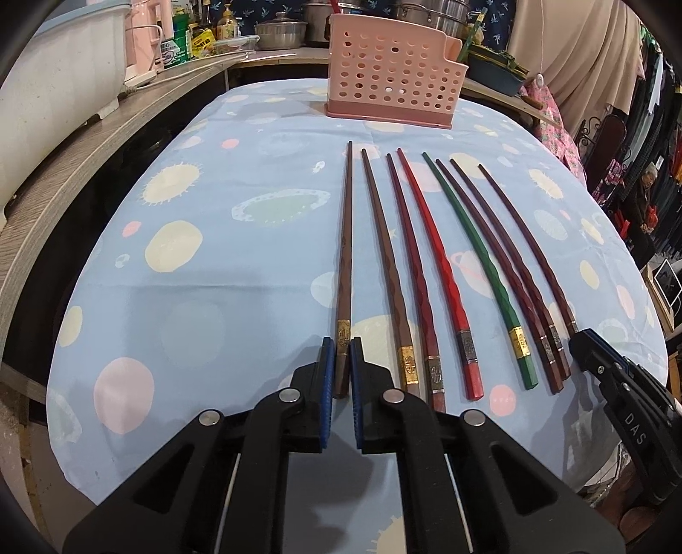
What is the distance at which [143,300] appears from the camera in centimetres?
13.1

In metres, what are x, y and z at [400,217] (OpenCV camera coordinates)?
(0.044, -0.044, 0.188)

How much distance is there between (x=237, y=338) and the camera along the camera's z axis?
0.416 ft

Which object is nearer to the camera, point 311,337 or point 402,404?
point 402,404

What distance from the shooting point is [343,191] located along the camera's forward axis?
20.0 cm

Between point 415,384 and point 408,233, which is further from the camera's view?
point 408,233

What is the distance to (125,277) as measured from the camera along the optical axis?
13.9 centimetres

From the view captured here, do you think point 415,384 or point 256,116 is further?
point 256,116

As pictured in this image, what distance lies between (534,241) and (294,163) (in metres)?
0.230

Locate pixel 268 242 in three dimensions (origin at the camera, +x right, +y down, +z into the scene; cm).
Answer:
(-4.8, -2.2, 16.6)

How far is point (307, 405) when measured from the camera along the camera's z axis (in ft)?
0.238

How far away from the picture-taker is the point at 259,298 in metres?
0.141

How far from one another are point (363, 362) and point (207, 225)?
14.8cm

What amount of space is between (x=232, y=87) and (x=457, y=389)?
81.8 centimetres

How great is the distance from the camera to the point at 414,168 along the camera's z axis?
0.761 ft

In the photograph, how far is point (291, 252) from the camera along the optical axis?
162mm

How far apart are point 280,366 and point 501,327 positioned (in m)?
0.132

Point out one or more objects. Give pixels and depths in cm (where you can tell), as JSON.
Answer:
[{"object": "grey shelf", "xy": [85, 170]}, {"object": "blue patterned tablecloth", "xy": [212, 277], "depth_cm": 14.7}, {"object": "pink perforated utensil holder", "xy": [392, 85], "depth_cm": 26.2}, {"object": "white tub", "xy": [51, 85]}, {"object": "red chopstick", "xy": [445, 269], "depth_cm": 15.9}]
